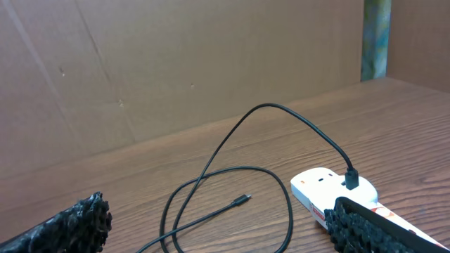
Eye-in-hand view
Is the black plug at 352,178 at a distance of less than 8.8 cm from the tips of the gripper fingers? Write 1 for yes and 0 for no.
0
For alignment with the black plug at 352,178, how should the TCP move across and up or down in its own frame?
14.3 cm right and 8.6 cm down
